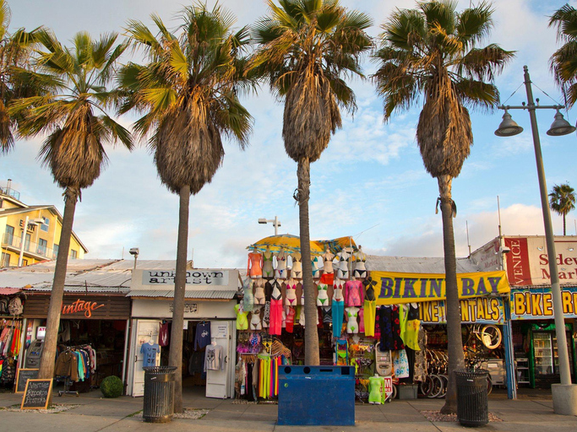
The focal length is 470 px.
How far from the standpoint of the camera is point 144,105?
1250 centimetres

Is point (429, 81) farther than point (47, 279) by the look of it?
No

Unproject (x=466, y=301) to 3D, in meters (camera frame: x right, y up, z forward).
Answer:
(5.71, -2.75, 15.05)

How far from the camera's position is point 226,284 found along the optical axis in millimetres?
15159

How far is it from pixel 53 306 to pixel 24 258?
3115 centimetres

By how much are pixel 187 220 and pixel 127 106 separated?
4.12 m

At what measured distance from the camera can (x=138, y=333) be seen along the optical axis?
15047 millimetres

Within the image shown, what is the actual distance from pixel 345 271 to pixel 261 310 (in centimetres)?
290

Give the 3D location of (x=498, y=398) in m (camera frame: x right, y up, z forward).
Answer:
(6.67, -5.80, 14.90)

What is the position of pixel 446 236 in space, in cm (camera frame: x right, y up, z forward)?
(405, -53, 1203)

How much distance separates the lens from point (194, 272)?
15.5 metres

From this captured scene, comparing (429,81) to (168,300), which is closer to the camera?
(429,81)

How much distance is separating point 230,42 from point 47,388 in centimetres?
1019

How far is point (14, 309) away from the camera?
15255 millimetres

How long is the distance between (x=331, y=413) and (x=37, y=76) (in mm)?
11939

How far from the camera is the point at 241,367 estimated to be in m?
14.1

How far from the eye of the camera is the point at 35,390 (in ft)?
38.3

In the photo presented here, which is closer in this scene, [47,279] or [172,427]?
[172,427]

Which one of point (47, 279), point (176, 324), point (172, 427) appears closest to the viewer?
point (172, 427)

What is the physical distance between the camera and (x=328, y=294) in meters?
14.6

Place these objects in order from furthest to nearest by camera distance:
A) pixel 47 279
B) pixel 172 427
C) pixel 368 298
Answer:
pixel 47 279
pixel 368 298
pixel 172 427

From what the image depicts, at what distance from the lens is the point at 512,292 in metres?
15.0

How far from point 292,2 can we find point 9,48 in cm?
836
